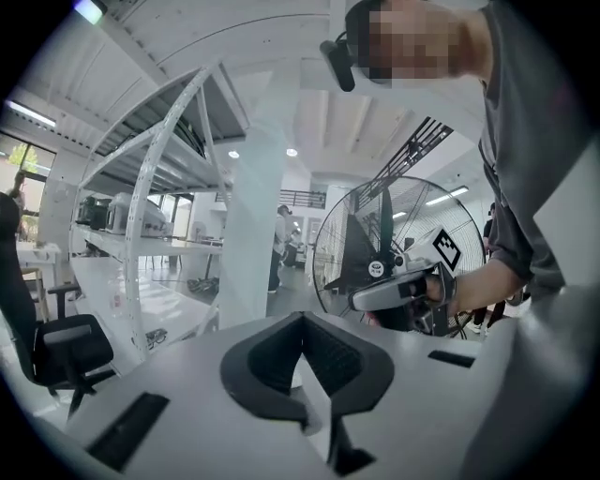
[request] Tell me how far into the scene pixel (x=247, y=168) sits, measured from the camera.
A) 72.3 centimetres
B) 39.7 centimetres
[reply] A)
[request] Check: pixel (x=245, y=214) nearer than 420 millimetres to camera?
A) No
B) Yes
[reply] A)
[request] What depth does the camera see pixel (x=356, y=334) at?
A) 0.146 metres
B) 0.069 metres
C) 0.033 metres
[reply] B)
